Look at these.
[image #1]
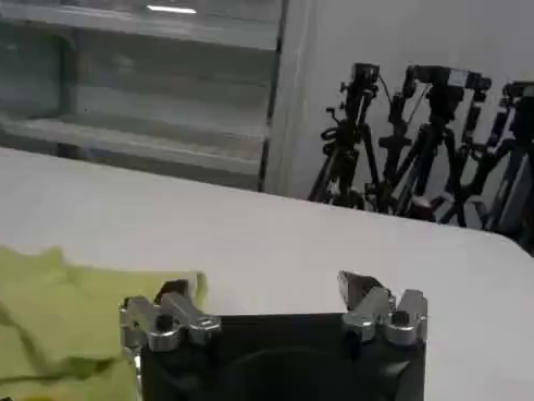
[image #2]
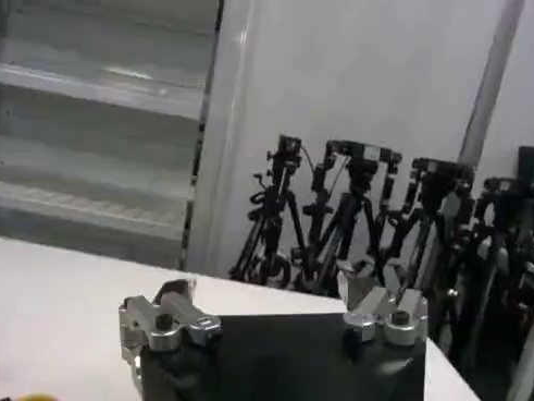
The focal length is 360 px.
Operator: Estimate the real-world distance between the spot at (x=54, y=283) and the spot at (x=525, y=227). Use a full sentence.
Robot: In the real scene, the spot at (x=54, y=283) and the spot at (x=525, y=227) are separated by 1.32 m, point to point.
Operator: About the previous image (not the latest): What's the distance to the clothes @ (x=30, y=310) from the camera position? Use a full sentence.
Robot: Relative to the camera, the clothes @ (x=30, y=310) sits at a depth of 0.29 m.
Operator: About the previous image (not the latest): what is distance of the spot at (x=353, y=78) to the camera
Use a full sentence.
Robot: The distance from the camera to the spot at (x=353, y=78) is 1.10 m.
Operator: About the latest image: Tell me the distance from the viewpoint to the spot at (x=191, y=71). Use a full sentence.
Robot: Looking through the camera, the spot at (x=191, y=71) is about 1.42 m away.
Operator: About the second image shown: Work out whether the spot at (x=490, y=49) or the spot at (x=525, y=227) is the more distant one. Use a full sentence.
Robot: Measured from the camera, the farther of the spot at (x=490, y=49) and the spot at (x=525, y=227) is the spot at (x=490, y=49).
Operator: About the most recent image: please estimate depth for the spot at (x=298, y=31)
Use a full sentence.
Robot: Along the camera's viewing axis, the spot at (x=298, y=31) is 1.52 m out.
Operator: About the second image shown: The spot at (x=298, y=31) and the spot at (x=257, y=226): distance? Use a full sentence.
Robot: Measured point to point, the spot at (x=298, y=31) and the spot at (x=257, y=226) are 0.87 m apart.
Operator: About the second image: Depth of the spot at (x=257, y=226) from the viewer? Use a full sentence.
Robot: In camera coordinates, the spot at (x=257, y=226) has a depth of 1.18 m.
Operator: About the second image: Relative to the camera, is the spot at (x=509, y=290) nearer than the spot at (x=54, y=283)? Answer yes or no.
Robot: no
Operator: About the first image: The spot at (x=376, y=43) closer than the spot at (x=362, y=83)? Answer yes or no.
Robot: no
